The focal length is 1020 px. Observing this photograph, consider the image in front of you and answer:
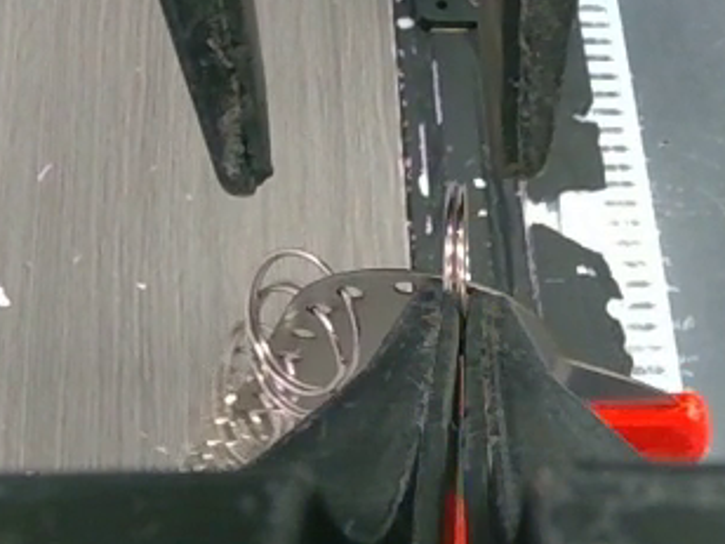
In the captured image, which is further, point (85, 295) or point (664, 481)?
point (85, 295)

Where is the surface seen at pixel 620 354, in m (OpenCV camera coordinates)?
(0.126, 0.040, 0.492)

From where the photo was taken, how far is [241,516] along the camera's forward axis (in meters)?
0.036

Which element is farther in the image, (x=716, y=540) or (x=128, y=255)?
(x=128, y=255)

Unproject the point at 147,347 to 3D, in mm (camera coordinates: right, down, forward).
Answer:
(-97, 34, 486)

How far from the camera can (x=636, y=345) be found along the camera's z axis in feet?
1.617

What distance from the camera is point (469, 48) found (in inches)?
21.47

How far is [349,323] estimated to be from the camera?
0.482 m

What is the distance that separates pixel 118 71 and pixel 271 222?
11.5 centimetres

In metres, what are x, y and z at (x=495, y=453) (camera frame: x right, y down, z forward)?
(0.011, 0.015, 0.086)

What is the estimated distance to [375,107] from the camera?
0.531m

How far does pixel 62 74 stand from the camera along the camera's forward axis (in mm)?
529

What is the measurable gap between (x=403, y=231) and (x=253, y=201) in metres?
0.076

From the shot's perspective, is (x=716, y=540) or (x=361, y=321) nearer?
(x=716, y=540)

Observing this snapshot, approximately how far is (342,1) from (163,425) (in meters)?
0.242

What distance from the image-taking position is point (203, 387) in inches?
18.93

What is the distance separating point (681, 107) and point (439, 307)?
44.6cm

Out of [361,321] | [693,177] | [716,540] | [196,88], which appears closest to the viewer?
[716,540]

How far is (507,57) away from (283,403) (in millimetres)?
361

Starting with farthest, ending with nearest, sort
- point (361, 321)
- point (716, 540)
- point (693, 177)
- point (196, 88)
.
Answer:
point (693, 177), point (361, 321), point (196, 88), point (716, 540)

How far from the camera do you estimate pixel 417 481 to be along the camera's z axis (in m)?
0.083

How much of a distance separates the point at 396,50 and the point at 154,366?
0.677 ft

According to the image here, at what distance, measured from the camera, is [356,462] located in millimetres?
86
